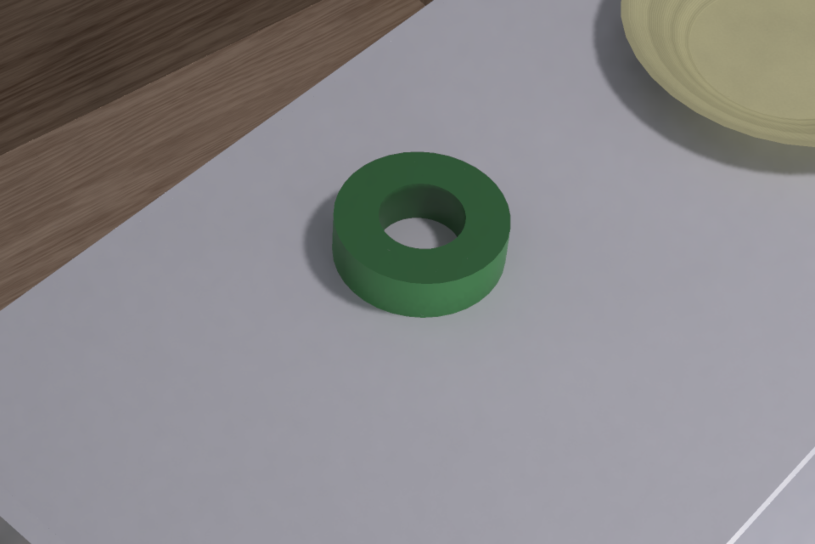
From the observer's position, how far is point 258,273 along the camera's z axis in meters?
0.65

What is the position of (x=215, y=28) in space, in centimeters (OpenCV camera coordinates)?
(-28.9, -36.6, 267.5)

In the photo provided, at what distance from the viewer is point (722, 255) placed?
669 mm

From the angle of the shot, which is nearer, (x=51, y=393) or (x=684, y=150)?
(x=51, y=393)

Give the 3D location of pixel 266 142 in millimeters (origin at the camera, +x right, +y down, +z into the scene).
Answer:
(-55, -51, 694)

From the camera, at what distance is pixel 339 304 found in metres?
0.64

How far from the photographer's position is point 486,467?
1.972ft

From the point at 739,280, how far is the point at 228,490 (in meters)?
0.21

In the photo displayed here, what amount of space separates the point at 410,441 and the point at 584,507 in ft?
0.21

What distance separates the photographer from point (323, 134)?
698 mm

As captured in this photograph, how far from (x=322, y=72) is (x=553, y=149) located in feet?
2.20

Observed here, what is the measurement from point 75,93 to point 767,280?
79.57 inches

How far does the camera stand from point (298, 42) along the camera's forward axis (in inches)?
54.02

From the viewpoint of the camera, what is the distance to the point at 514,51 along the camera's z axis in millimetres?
736

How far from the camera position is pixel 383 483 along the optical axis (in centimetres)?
59.5

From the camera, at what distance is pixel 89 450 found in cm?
59.7

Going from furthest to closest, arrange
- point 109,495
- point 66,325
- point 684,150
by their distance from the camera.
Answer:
point 684,150, point 66,325, point 109,495

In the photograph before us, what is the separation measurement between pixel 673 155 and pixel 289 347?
17.9 cm

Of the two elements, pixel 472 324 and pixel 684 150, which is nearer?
pixel 472 324

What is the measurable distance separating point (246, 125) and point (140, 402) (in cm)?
71.7

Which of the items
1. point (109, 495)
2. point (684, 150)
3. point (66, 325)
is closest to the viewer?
point (109, 495)

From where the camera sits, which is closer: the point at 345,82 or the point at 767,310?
the point at 767,310

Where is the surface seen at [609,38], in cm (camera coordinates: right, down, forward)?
(8.5, -9.8, 74.4)
